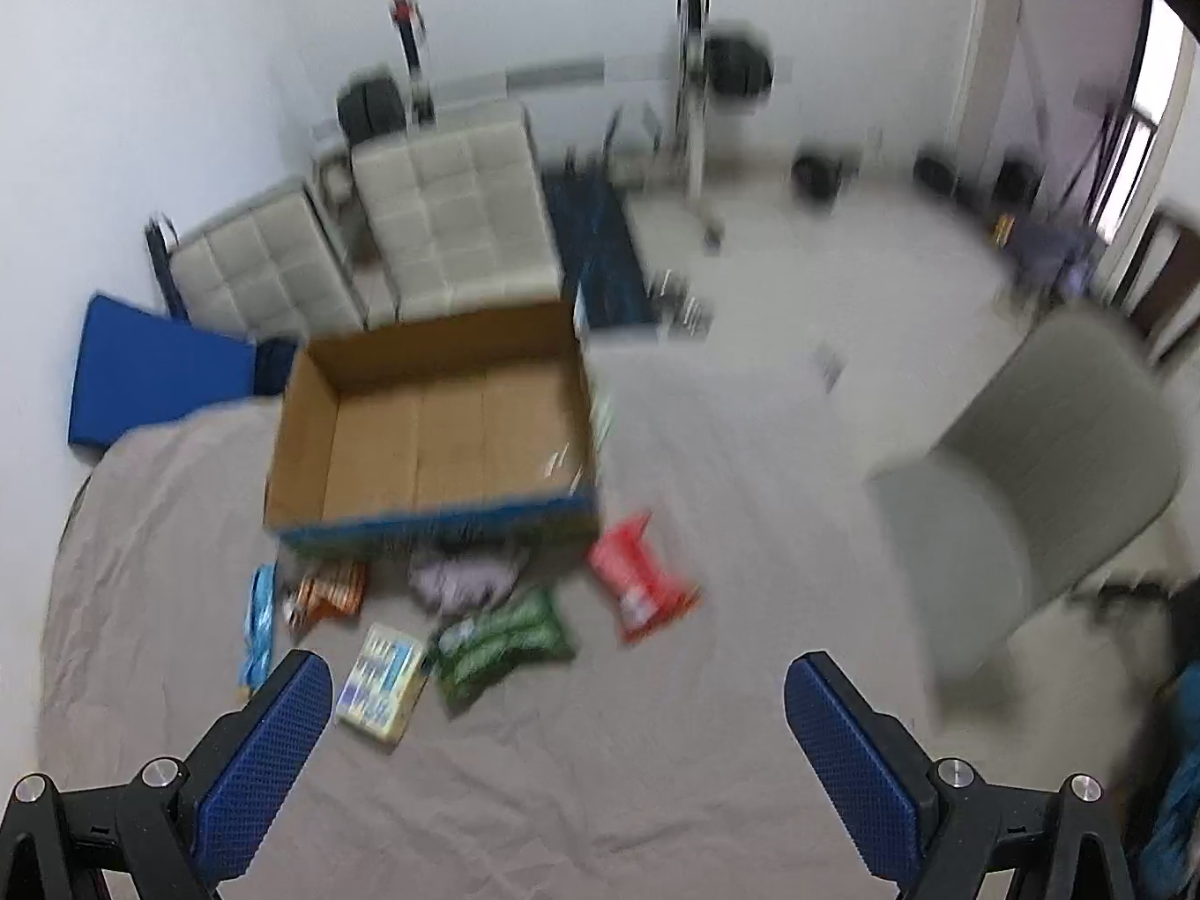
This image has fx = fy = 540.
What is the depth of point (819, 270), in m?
1.707
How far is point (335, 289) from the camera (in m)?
1.052
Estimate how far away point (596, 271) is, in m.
1.554
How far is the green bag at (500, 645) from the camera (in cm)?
51.7
